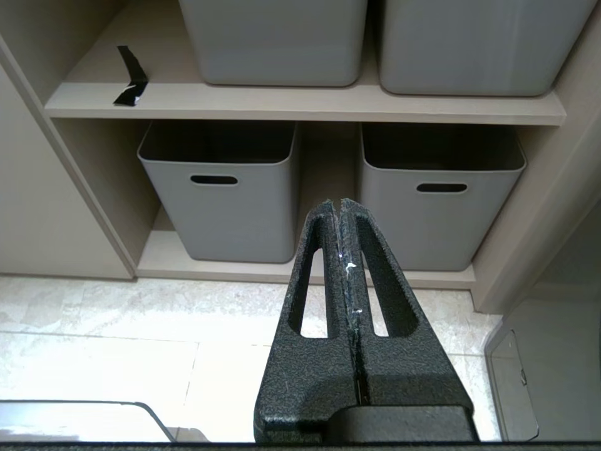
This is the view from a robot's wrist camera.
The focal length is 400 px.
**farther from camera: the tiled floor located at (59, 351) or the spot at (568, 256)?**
the tiled floor located at (59, 351)

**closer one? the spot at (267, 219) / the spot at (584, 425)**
the spot at (584, 425)

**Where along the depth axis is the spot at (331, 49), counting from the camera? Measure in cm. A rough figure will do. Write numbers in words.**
fifty-two centimetres

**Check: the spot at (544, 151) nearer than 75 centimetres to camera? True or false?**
true

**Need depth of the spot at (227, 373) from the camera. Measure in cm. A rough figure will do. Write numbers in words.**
seventy-seven centimetres

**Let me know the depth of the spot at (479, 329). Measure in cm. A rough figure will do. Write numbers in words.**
eighty-one centimetres

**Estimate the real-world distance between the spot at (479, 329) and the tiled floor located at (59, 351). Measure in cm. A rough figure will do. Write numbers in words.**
eighty-four centimetres

